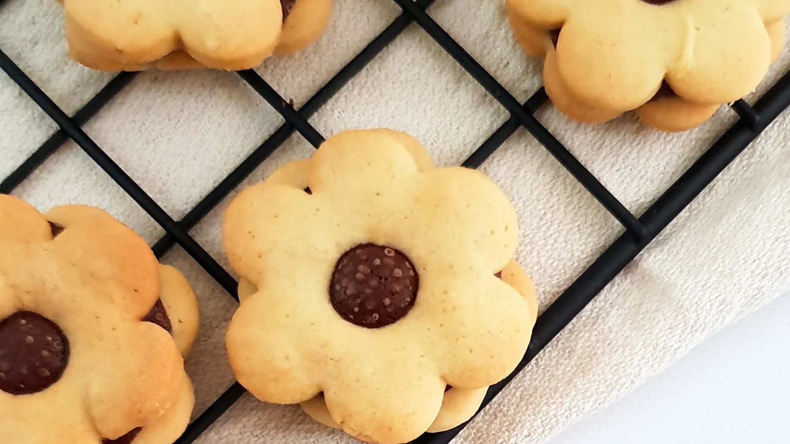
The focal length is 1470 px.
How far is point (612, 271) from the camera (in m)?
0.27
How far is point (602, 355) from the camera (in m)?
0.28
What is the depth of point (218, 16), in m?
0.25
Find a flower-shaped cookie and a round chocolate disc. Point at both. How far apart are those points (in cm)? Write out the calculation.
Flower-shaped cookie: at (373, 285), depth ≈ 24.7 cm
Round chocolate disc: at (373, 286), depth ≈ 24.7 cm
Offset in the image plane ≈ 0.0 cm
Depth offset = 24.7 - 24.7 = 0.0 cm
Total distance = √(offset in the image plane² + depth offset²) = √(0.0² + 0.0²) = 0.0 cm
